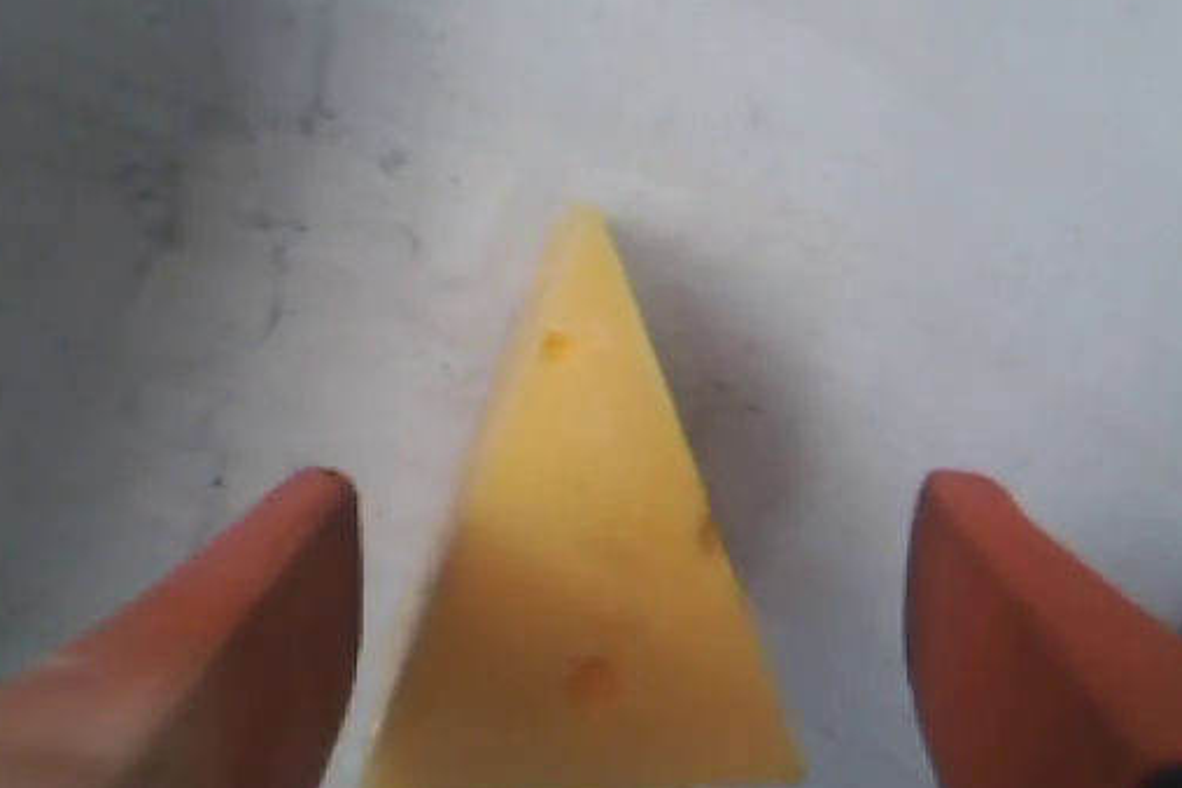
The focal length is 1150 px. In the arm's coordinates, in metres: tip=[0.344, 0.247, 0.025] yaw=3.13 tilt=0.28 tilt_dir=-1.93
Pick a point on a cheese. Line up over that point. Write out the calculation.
Cheese: at (586, 665)
Where the gripper would land: (640, 533)
Gap right in the image: about -0.006 m
Gap up in the image: about -0.015 m
Image right, in the arm's axes = (cos(yaw), sin(yaw)) = (cos(3.13), sin(3.13)) = (-1.000, 0.012)
Image up, in the arm's axes = (-sin(yaw), cos(yaw)) = (-0.012, -1.000)
Move = gap right * image right + gap up * image up = -0.006 * (-1.000, 0.012) + (-0.015) * (-0.012, -1.000) = (0.006, 0.015) m
Goal = tip + move = (0.344, 0.247) + (0.006, 0.015) = (0.350, 0.262) m
Length of the move = sqrt(0.006^2 + 0.015^2) = 0.016 m
Already lined up (within 0.02 m)? 0.016 < 0.02, so yes
